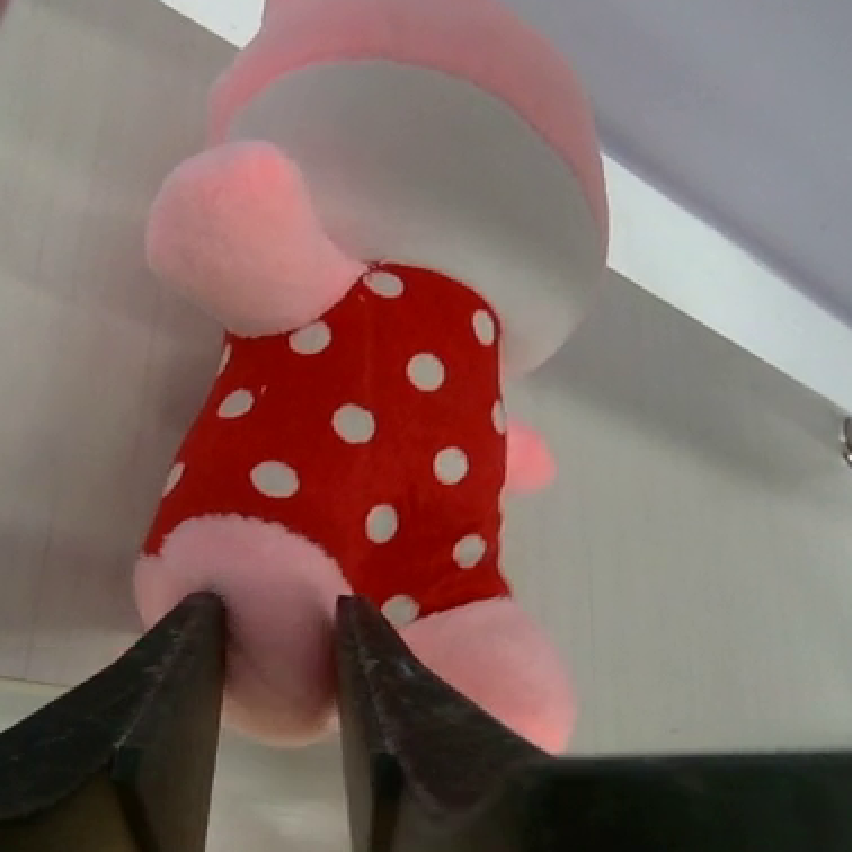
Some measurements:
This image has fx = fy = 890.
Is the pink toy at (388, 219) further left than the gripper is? no
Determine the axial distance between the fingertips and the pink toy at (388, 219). approximately 71 mm
